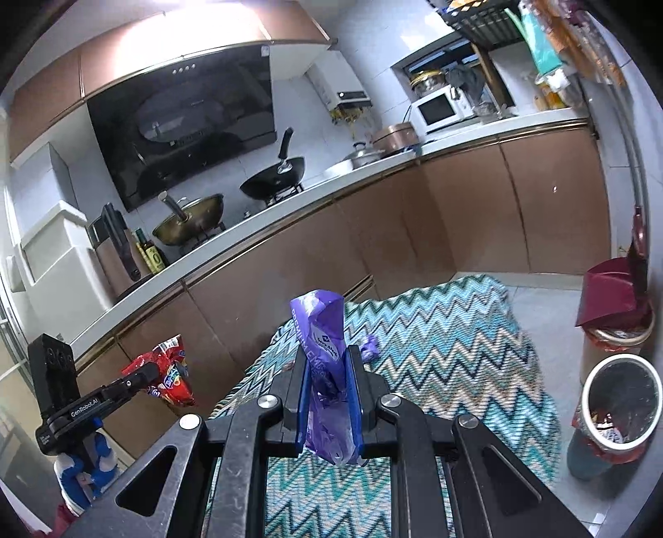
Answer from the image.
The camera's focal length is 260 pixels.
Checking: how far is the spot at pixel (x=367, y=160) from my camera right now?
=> 137.7 centimeters
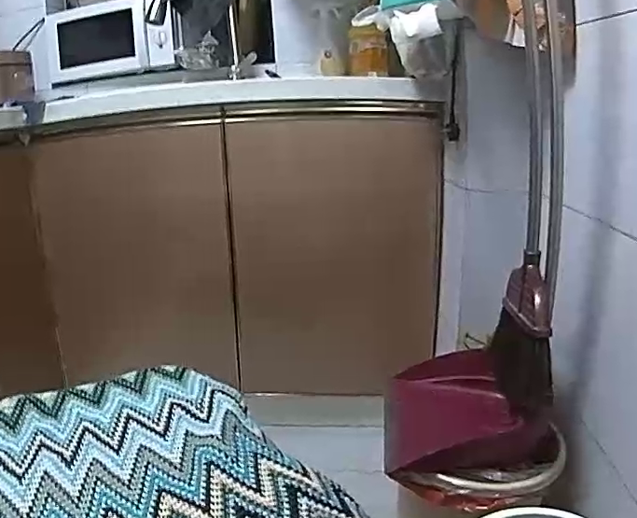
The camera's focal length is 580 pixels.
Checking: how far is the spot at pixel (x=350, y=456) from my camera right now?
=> 122.4 centimeters
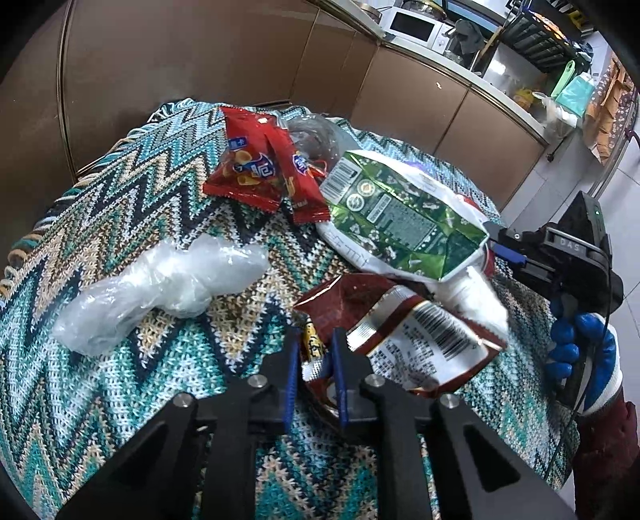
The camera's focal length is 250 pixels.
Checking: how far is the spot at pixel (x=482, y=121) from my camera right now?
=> 75.5 centimeters
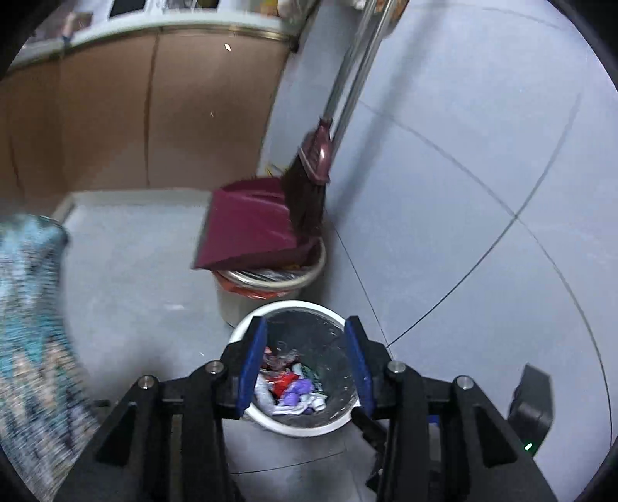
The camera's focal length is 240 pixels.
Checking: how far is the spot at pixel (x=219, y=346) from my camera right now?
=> 59.2 centimeters
